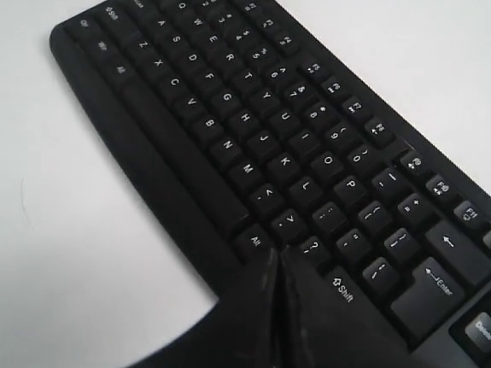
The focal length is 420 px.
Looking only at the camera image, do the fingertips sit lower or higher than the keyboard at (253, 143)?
lower
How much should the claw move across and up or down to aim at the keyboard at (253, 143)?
left: 0.4 in; up: 0.4 in
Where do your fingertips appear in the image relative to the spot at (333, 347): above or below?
above
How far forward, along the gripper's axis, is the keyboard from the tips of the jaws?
5.1 in
